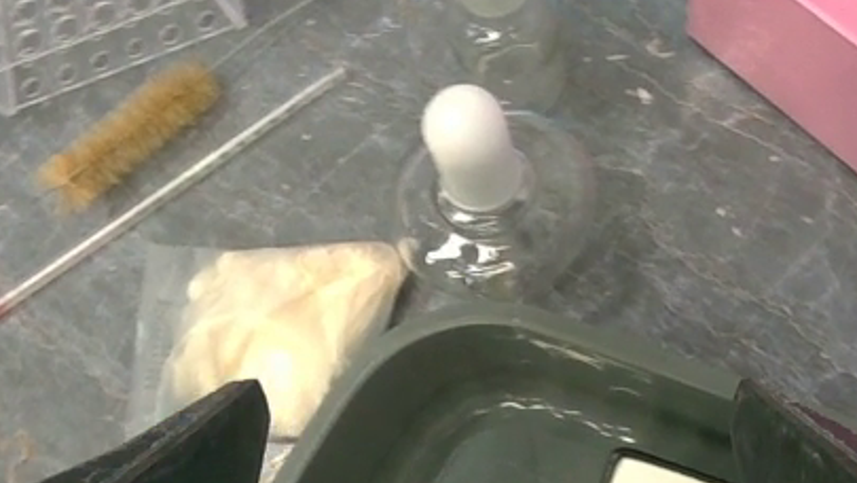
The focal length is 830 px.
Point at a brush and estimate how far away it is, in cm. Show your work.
Location: (180, 94)
Edge pixels: (57, 192), (210, 70)
Span in the image = sqrt((210 - 57)**2 + (192 - 70)**2) = 196 px
Actual span ~ 8.8 cm
Depth = focal length * actual span / span in the image = 830 * 8.8 / 196 = 37.3 cm
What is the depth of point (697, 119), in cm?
35.9
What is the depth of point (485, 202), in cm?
28.4
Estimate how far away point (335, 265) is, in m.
0.344
